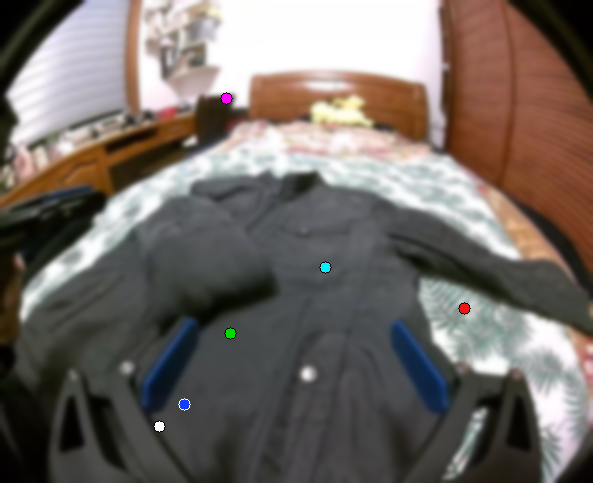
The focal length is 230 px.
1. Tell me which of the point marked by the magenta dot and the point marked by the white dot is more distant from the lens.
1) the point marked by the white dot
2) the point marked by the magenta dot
2)
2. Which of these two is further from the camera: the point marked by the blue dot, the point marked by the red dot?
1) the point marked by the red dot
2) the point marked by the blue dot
1)
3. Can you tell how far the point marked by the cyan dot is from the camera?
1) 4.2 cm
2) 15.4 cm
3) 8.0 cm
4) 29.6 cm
4)
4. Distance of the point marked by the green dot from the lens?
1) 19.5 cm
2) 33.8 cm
1)
